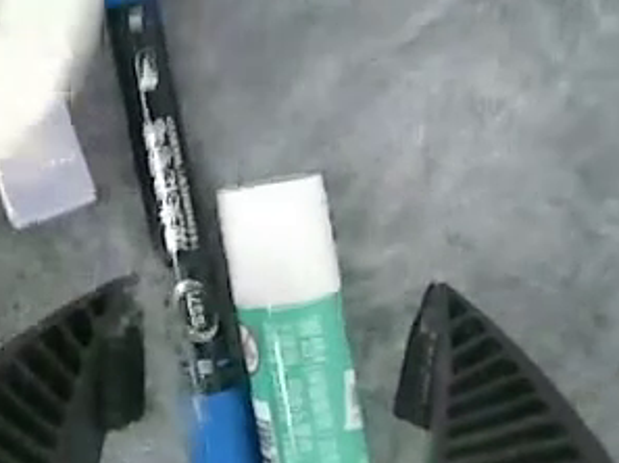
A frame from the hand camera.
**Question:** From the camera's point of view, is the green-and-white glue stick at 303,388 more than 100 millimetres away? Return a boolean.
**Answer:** True

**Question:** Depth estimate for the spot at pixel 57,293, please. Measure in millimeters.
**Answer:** 182 millimetres.

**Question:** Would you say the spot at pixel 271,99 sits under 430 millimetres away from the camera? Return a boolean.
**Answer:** True

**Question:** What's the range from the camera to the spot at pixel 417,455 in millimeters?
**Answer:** 196 millimetres.

